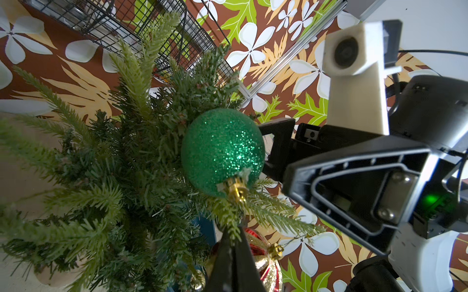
Q: To pick up the green bauble, how wide is it across?
A: Somewhere near 5.5 cm.
